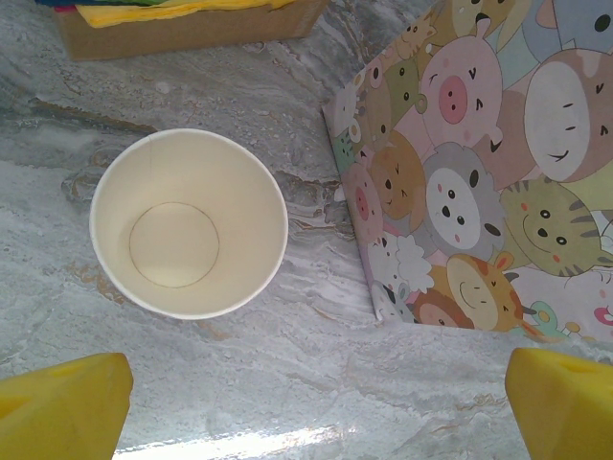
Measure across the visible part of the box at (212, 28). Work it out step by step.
True size ≈ 20.0 cm
Opposite edges: (61, 35), (312, 25)
Size in the image = √((312 − 61)² + (35 − 25)²) = 251 px
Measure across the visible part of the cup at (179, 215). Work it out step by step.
True size ≈ 8.6 cm
Opposite edges: (119, 155), (257, 293)
Size in the image = √((257 − 119)² + (293 − 155)²) = 195 px
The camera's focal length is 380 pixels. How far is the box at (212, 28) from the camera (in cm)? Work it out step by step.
Distance from the camera = focal length × true size / size in the image = 380 × 20.0 / 251 = 30.3 cm
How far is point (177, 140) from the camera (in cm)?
17.8
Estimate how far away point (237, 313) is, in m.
0.300
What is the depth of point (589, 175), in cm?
15.5
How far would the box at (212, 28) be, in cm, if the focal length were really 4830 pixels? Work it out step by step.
Distance from the camera = focal length × true size / size in the image = 4830 × 20.0 / 251 = 384.9 cm
